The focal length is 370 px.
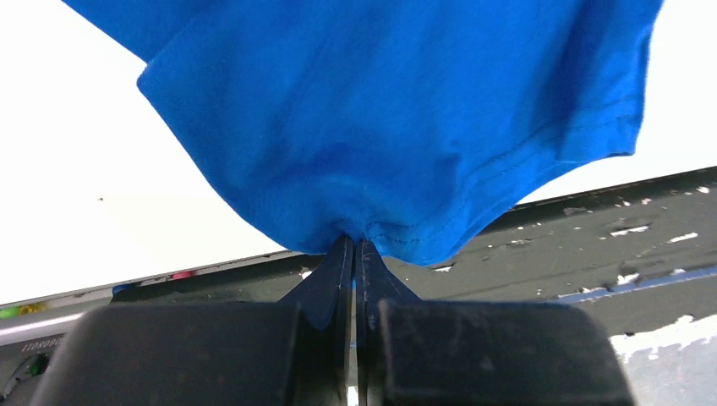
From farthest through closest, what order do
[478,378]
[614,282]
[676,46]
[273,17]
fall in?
[614,282] → [676,46] → [273,17] → [478,378]

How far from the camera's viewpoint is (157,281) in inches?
6.92

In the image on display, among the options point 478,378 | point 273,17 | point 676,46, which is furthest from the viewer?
point 676,46

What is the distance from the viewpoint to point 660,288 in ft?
0.680

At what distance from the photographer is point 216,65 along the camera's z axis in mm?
119

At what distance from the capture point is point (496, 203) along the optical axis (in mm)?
157

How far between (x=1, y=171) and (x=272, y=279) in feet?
0.371

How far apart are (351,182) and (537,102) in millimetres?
78

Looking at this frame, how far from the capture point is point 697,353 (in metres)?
0.250

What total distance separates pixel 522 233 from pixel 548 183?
2.8cm

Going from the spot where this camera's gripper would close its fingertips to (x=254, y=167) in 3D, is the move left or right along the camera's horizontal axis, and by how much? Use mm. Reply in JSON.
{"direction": "left", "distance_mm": 36}

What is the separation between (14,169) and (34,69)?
0.043 metres

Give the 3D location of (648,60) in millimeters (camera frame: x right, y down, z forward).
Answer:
(104, -51, 129)

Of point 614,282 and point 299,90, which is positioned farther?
point 614,282

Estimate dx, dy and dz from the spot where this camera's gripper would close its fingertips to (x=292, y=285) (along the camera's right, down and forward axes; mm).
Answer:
(-29, 22, 33)

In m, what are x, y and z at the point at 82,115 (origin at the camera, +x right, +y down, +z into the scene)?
(-0.098, -0.031, 0.128)

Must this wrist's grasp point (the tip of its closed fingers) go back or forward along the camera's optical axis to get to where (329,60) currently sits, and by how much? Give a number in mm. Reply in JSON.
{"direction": "back", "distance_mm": 24}

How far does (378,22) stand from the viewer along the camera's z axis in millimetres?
119

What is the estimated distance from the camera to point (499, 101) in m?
0.139

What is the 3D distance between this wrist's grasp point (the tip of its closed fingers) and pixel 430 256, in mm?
41

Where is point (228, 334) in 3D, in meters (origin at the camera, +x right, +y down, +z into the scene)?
(-0.012, 0.012, 0.032)

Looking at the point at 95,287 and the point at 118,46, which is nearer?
the point at 118,46

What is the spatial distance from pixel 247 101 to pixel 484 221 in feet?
0.360

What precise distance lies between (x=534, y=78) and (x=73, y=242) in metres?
0.201

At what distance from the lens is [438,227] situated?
0.156 meters

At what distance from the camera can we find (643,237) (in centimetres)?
18.7

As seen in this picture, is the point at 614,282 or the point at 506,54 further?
the point at 614,282
